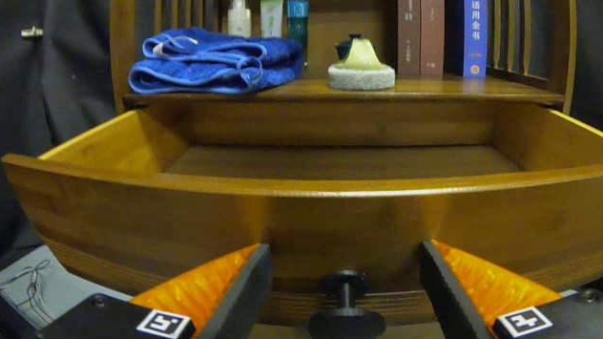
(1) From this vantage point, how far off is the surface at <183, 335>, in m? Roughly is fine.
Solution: approx. 0.07 m
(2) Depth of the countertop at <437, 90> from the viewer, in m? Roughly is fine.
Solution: approx. 0.30 m
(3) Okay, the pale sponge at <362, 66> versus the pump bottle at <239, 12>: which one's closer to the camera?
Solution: the pale sponge
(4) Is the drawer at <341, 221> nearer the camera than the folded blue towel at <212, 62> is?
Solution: yes
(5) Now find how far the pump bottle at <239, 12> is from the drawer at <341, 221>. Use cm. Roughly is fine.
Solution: approx. 49 cm
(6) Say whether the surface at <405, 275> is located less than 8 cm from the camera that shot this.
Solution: no
